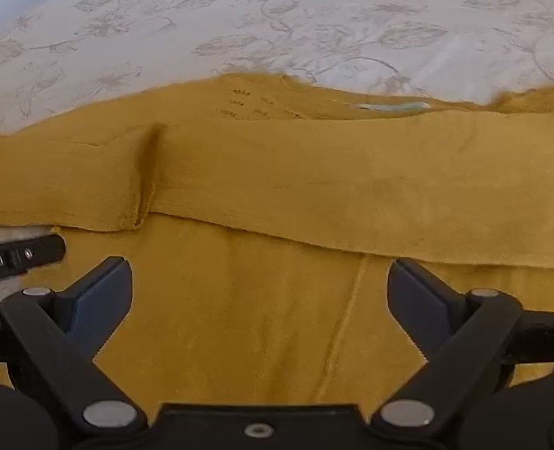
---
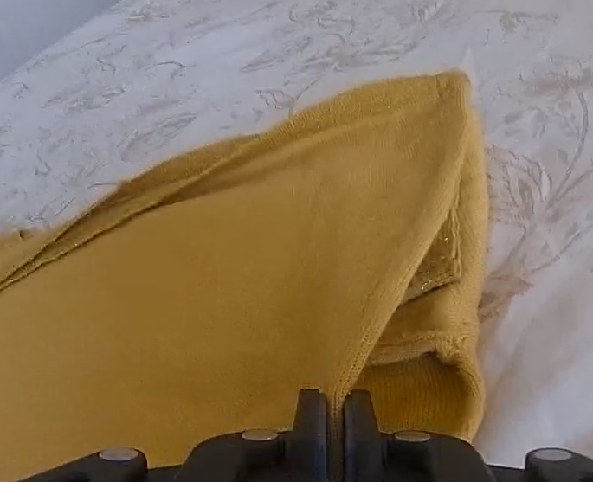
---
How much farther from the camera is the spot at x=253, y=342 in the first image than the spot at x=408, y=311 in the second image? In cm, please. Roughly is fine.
5 centimeters.
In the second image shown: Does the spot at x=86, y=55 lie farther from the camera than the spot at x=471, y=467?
Yes.
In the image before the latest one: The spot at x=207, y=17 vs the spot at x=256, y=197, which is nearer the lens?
The spot at x=256, y=197.
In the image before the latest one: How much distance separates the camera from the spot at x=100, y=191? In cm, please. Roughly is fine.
About 35 centimeters.
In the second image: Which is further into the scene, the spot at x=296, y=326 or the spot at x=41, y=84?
The spot at x=41, y=84.
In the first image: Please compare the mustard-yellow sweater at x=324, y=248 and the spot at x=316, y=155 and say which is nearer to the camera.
The mustard-yellow sweater at x=324, y=248.
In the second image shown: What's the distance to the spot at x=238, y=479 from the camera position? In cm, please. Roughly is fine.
About 9 centimeters.
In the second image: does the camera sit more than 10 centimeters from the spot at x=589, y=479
No.
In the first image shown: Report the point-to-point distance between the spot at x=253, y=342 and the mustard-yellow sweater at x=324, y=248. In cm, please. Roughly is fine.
About 7 centimeters.
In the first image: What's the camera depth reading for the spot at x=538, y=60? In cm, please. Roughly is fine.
About 36 centimeters.
